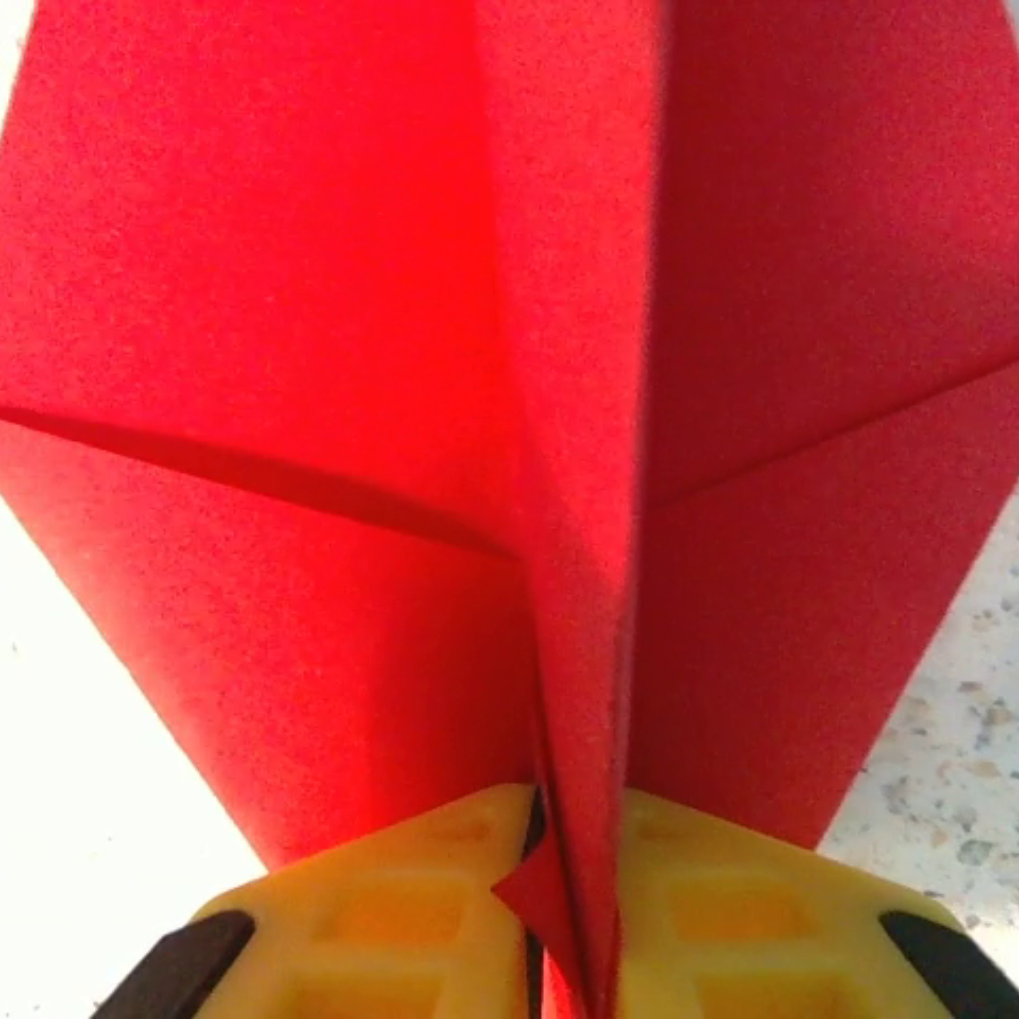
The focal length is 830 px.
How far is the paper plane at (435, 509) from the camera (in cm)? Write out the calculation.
Real size ≈ 9.1 cm
Edges: (13, 509), (998, 509)
Size in pixels = 998 - 13 = 985 px
Depth = focal length * real size / size in pixels = 830 * 9.1 / 985 = 7.7 cm
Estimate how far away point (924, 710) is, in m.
0.09
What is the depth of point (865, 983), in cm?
5.6
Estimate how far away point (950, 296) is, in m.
0.08
